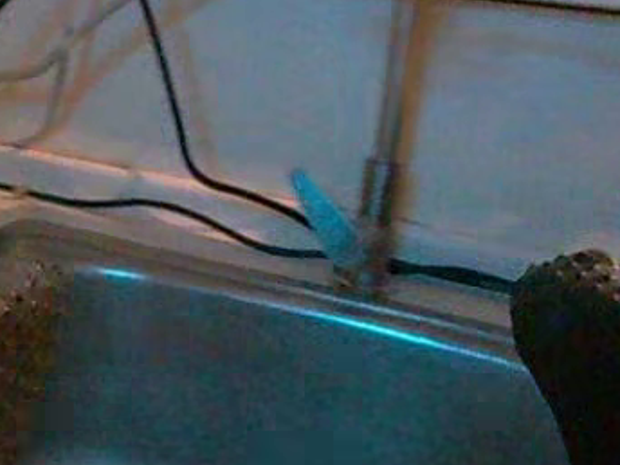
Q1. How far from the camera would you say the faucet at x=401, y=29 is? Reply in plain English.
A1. From the lens, the faucet at x=401, y=29 is about 44.4 centimeters away.

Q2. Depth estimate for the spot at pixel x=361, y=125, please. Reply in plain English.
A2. The depth of the spot at pixel x=361, y=125 is 50.1 centimeters.

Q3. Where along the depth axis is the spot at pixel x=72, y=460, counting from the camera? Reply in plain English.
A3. The depth of the spot at pixel x=72, y=460 is 50.4 centimeters.

